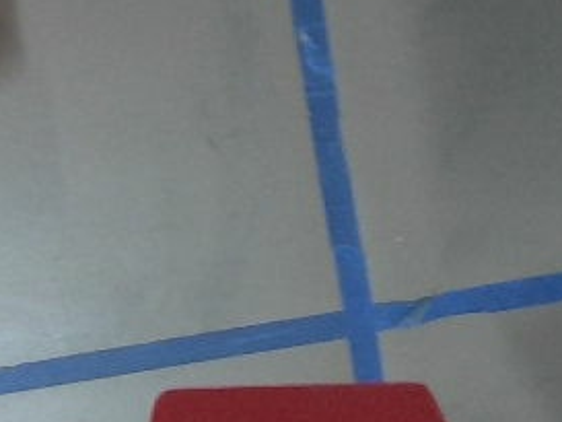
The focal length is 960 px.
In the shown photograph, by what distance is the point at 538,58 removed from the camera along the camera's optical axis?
29.9cm

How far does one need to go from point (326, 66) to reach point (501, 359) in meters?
0.114

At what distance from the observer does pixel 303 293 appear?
1.034 feet

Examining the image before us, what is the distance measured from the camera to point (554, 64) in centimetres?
29.9

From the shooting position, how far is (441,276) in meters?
0.315

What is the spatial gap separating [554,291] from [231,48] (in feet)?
0.430

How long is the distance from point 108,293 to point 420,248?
0.339 feet

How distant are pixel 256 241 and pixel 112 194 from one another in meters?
0.049

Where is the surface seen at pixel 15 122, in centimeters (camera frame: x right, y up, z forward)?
(-8.4, 2.8, 29.9)

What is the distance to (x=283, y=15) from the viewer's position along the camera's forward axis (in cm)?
29.3

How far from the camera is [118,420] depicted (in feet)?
1.065

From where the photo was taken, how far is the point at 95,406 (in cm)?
32.3

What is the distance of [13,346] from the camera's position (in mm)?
317

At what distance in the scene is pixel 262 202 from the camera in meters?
0.307

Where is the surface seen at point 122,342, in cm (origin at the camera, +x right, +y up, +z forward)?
(-5.3, -4.4, 31.8)

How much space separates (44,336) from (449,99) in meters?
0.153

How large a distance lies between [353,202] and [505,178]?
0.159 ft

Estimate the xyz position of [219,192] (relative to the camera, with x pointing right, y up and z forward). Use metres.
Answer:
(-0.020, 0.006, 0.306)
